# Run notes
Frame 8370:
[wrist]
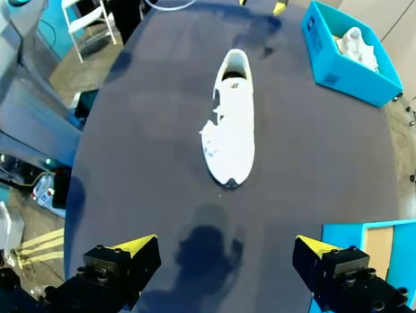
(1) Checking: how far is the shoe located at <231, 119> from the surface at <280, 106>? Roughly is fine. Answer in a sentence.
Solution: A string stretched from the shoe located at <231, 119> to the surface at <280, 106> would measure 18 cm.
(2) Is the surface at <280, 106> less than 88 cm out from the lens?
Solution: Yes.
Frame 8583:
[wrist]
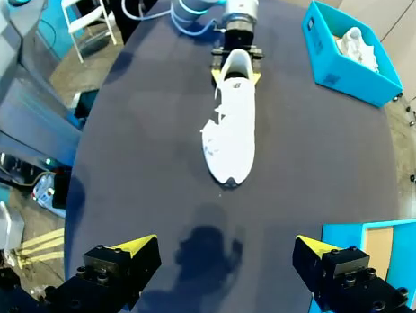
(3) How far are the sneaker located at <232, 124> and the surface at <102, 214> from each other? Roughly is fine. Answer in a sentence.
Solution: Going straight from the sneaker located at <232, 124> to the surface at <102, 214> covers 35 cm.
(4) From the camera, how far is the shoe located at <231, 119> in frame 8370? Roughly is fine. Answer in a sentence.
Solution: Looking through the camera, the shoe located at <231, 119> in frame 8370 is about 36 cm away.
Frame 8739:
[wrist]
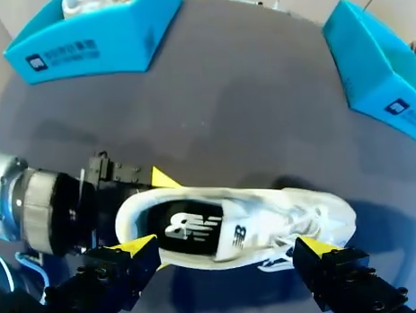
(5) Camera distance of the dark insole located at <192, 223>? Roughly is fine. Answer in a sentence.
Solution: The scene depth at the dark insole located at <192, 223> is 19 cm.
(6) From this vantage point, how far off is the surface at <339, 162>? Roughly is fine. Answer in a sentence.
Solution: From the viewpoint of this photo, the surface at <339, 162> is 27 cm away.
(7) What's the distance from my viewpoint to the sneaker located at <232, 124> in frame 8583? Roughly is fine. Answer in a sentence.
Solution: The depth of the sneaker located at <232, 124> in frame 8583 is 35 cm.
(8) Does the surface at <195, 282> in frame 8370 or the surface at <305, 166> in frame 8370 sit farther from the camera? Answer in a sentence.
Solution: Comparing how far the surface at <195, 282> in frame 8370 and the surface at <305, 166> in frame 8370 are from the camera, the farther is the surface at <305, 166> in frame 8370.
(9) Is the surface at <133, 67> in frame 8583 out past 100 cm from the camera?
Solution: No.
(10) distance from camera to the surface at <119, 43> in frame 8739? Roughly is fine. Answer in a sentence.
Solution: The surface at <119, 43> in frame 8739 appears at a camera distance of 24 cm.
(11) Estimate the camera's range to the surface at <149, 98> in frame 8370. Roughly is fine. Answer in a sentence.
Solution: From the lens, the surface at <149, 98> in frame 8370 is about 47 cm away.
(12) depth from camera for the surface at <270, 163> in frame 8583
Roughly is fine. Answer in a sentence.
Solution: The range from the camera to the surface at <270, 163> in frame 8583 is 41 cm.
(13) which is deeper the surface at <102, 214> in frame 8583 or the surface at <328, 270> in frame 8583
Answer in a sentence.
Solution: Depth comparison of the surface at <102, 214> in frame 8583 and the surface at <328, 270> in frame 8583: the farther is the surface at <102, 214> in frame 8583.
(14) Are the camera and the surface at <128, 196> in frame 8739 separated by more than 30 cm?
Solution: No.
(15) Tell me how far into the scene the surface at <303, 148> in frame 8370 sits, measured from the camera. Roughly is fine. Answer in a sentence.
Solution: Measured from the camera, the surface at <303, 148> in frame 8370 is 42 cm away.
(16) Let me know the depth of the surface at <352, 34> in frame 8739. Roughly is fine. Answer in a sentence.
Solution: From the lens, the surface at <352, 34> in frame 8739 is about 26 cm away.
